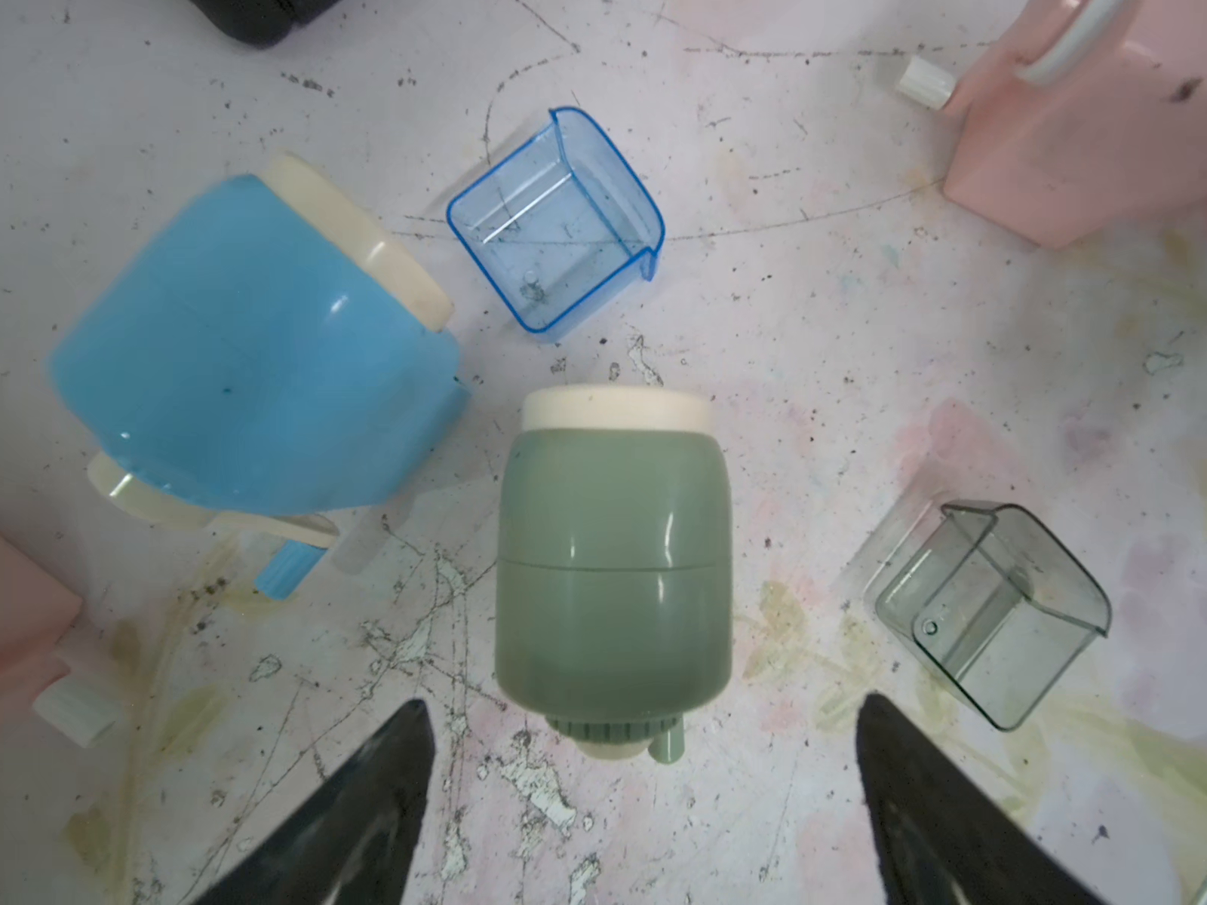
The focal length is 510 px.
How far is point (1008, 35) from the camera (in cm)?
16.7
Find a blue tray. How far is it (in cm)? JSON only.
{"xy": [554, 226], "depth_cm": 19.3}
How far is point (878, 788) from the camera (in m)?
0.09
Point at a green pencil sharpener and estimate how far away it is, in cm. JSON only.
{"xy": [614, 548], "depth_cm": 10.2}
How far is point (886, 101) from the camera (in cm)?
20.9
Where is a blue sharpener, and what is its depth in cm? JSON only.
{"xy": [244, 375], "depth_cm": 10.1}
